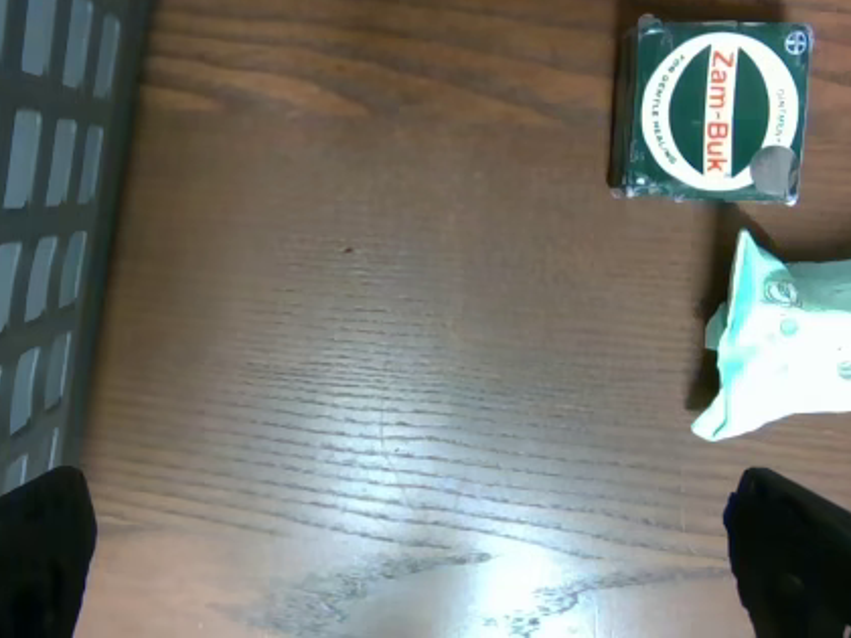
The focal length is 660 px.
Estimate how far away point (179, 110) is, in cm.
26.9
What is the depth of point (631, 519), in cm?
27.6
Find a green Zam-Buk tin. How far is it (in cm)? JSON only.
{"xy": [712, 90], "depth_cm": 23.1}
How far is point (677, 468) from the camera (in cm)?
27.3
